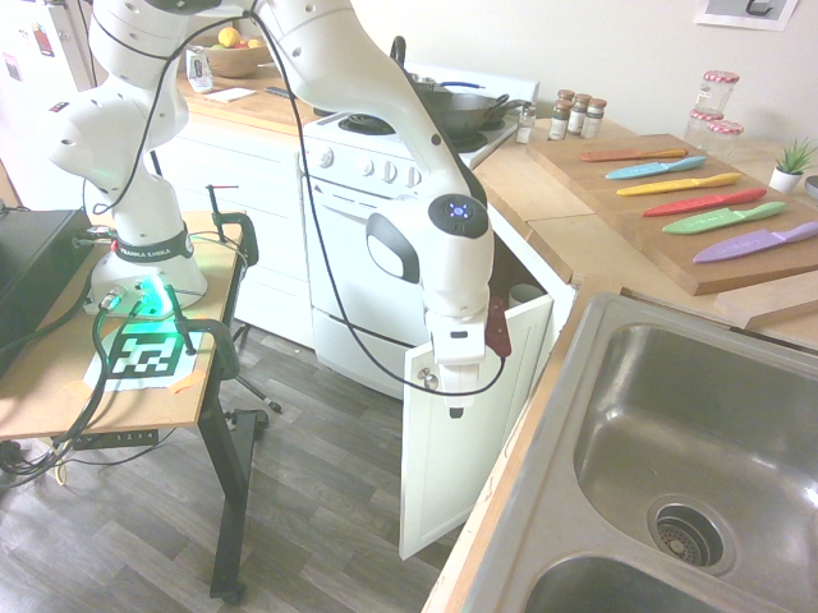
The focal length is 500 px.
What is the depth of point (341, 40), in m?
0.550
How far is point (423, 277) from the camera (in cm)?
61.6
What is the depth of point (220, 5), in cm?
57.6
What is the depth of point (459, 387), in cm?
63.9
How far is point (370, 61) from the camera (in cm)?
57.7
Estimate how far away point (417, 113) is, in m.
0.635
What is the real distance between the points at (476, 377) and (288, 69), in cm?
42.3
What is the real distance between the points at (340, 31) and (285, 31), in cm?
5.9
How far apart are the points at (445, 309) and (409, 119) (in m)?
0.247
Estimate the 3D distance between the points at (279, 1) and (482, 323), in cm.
42.6
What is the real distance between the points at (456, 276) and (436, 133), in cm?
20.5
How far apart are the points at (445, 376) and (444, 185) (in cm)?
24.6
